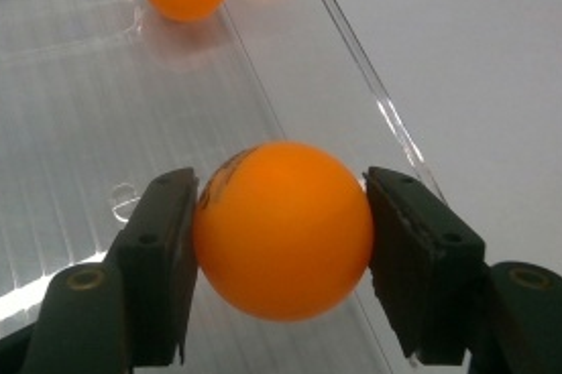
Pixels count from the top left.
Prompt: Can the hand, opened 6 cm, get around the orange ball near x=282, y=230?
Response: yes

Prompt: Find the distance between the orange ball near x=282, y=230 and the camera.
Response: 8.2 cm

